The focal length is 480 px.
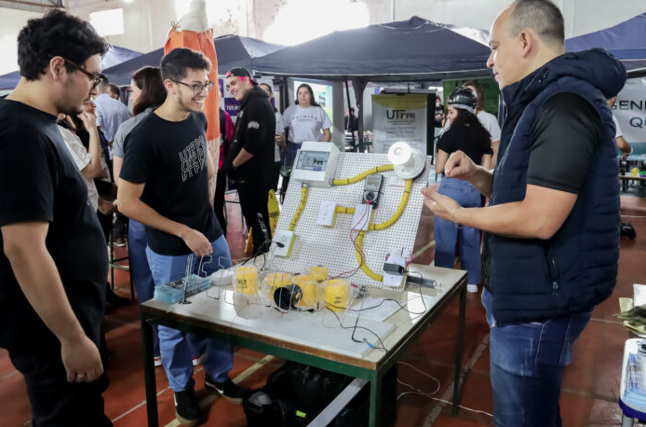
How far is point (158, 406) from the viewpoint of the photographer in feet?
7.93

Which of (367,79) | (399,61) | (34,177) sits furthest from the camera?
(367,79)

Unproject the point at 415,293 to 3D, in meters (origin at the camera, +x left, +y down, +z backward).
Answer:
(-0.35, 0.30, -1.82)

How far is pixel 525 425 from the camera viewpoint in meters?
1.36

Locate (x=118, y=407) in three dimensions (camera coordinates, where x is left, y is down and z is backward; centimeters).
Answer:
(100, 95, -240)

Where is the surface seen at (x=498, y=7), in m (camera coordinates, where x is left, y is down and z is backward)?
(-3.56, -4.16, -9.62)

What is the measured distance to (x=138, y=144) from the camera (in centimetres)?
192

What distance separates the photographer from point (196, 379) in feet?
8.71

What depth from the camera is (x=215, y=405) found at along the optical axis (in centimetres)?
240

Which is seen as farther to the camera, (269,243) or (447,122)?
(447,122)

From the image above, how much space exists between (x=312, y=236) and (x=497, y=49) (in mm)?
1033

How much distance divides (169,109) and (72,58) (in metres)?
0.76

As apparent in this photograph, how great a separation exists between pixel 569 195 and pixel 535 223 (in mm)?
99

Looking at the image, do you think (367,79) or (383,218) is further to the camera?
(367,79)

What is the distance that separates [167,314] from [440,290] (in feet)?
3.26

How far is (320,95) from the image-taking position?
25.0 feet

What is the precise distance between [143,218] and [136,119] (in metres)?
0.66

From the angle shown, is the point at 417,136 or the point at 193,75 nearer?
the point at 193,75

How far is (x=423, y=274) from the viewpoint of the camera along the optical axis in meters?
1.99

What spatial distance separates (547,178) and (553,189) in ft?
0.10

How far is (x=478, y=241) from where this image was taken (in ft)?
12.3

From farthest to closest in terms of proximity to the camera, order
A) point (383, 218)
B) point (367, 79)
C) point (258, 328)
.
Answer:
point (367, 79) → point (383, 218) → point (258, 328)

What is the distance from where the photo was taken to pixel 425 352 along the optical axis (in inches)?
116
